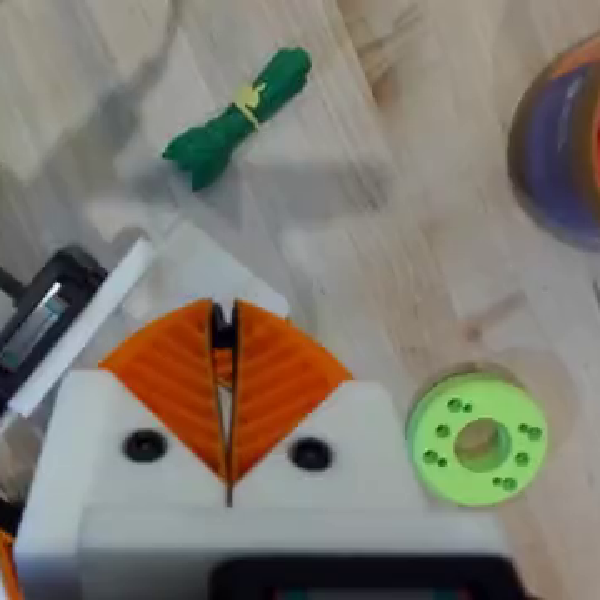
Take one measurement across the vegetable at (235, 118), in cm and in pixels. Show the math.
True span ≈ 9.9 cm
Opposite edges: (183, 171), (304, 50)
Span in the image = √((304 - 183)² + (171 - 50)²) = 171 px
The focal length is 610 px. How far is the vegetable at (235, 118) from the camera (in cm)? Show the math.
Distance from the camera = focal length × true span / span in the image = 610 × 9.9 / 171 = 35.3 cm
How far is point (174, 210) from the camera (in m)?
0.386
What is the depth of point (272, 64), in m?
0.358
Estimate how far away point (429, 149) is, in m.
0.383
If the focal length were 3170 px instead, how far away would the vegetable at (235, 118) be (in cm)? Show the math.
Distance from the camera = focal length × true span / span in the image = 3170 × 9.9 / 171 = 183.5 cm
